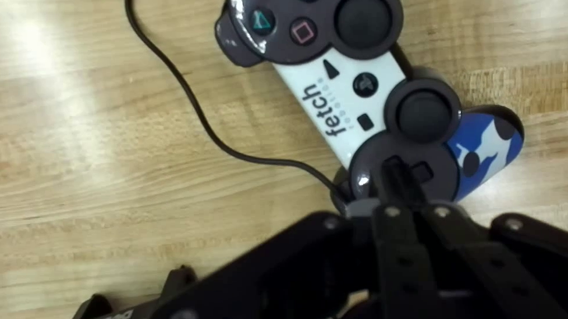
Q: The point at (451, 93) is how far from the camera? A rough figure will do.
A: 16 cm
Q: The point at (93, 4) is how far from the camera? A rough figure will do.
A: 22 cm
Q: The point at (404, 280) is how far from the camera? A rough figure will do.
A: 9 cm
Q: The point at (176, 116) is how far from the camera? A rough figure will do.
A: 23 cm
Q: The point at (75, 93) is how far from the camera? A rough figure will do.
A: 23 cm
